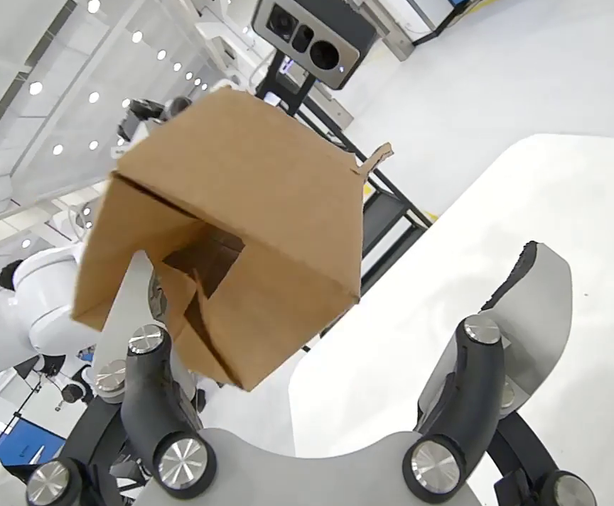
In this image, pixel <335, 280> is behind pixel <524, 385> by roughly 0.03 m.
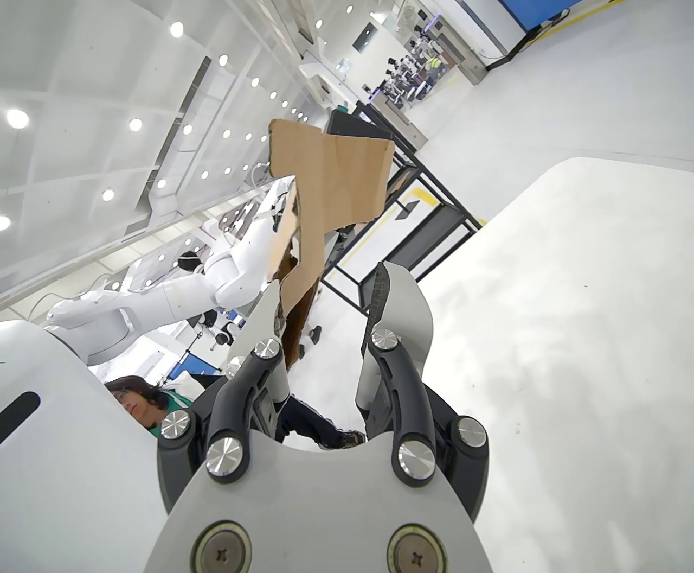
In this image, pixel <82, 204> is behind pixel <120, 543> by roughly 3.48 m.
